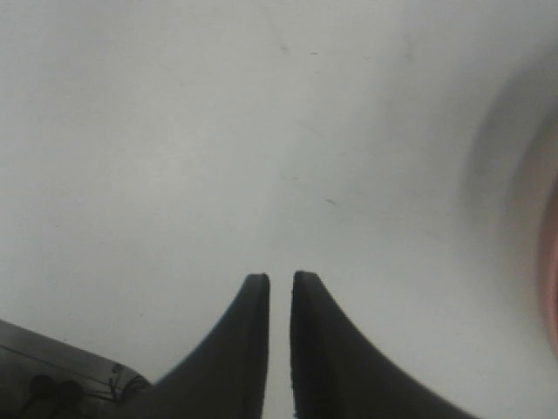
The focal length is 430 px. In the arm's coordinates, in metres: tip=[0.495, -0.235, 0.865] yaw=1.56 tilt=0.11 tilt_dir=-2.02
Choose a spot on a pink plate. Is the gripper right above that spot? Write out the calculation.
Pink plate: pixel (549, 263)
Where the gripper would land: (296, 183)
Error right in the image ≈ 0.129 m
Error up in the image ≈ -0.035 m
Image right, in the arm's axes = (cos(yaw), sin(yaw)) = (cos(1.56), sin(1.56)) = (0.011, 1.000)
Image up, in the arm's axes = (-sin(yaw), cos(yaw)) = (-1.000, 0.011)
Move = error right × image right + error up × image up = 0.129 × (0.011, 1.000) + (-0.035) × (-1.000, 0.011) = (0.036, 0.129) m
New position = tip + move = (0.495, -0.235) + (0.036, 0.129) = (0.531, -0.106) m
Distance to move = √(0.036² + 0.129²) = 0.134 m
Lined up (within 0.02 m)? 0.134 ≥ 0.02, so no
